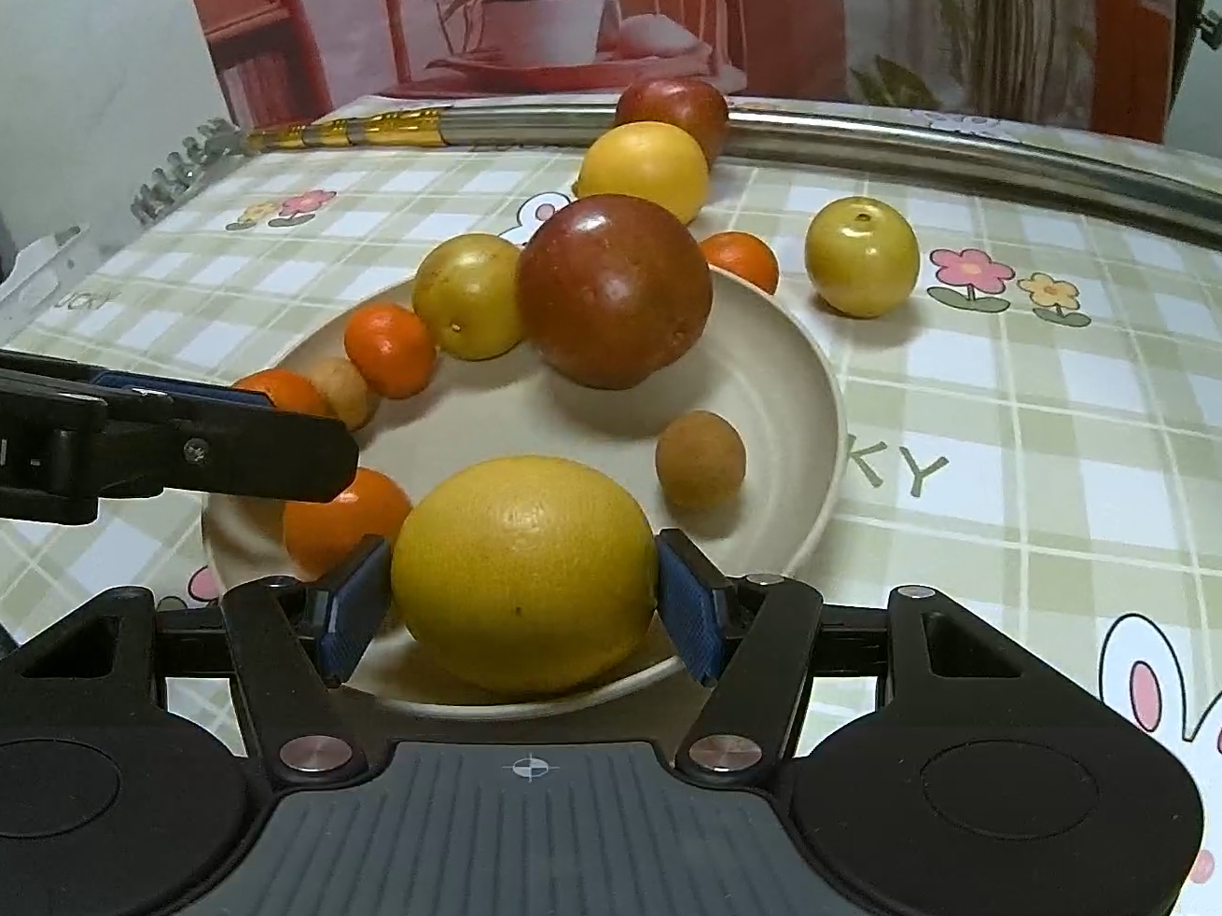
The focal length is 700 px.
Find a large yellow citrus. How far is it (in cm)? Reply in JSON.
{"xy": [524, 576], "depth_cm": 11.8}
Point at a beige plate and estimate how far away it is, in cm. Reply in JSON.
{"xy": [798, 379], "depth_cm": 20.5}
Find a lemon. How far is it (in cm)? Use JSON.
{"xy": [645, 169], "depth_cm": 30.4}
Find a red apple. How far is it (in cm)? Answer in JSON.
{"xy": [616, 292], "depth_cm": 20.9}
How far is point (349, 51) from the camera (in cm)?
81.4
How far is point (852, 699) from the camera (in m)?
0.14
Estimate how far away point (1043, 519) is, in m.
0.16
